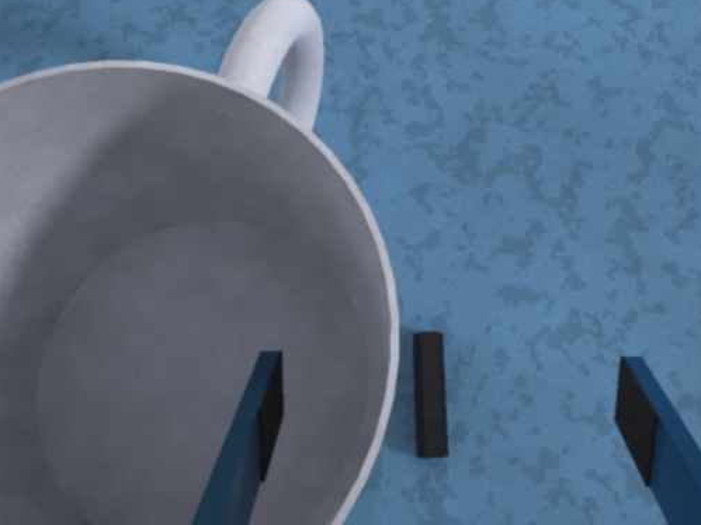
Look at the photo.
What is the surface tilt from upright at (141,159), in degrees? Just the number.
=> 3
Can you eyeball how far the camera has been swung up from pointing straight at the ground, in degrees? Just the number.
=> 13
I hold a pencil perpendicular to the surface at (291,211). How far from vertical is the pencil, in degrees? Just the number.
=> 85
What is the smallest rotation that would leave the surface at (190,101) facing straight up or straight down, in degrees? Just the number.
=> 89
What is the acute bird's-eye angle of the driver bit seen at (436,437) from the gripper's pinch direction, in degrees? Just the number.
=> 87
